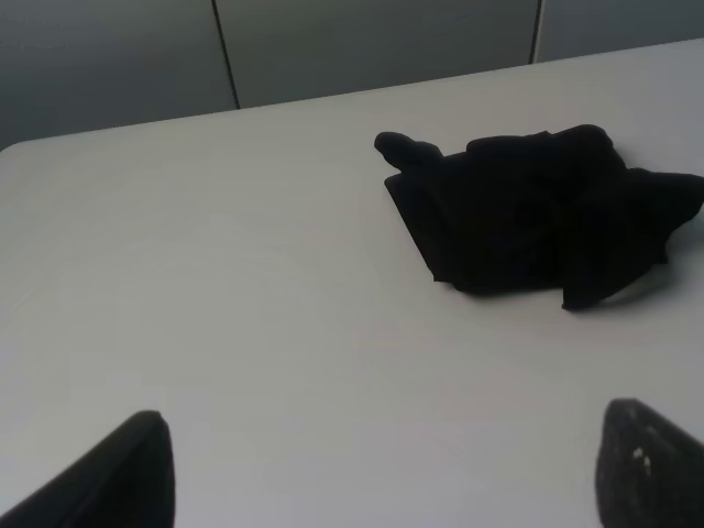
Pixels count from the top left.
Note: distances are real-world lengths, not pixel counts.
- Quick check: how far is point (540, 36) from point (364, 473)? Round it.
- 0.65 meters
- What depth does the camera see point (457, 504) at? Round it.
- 0.43 meters
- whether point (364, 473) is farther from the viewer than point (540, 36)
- Nope
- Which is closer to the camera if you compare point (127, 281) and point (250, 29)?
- Point (127, 281)
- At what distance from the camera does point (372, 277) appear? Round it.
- 0.57 meters
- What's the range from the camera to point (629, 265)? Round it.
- 0.51 meters
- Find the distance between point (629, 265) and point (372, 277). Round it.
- 0.20 meters
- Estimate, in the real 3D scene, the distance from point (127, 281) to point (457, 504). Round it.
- 0.33 meters
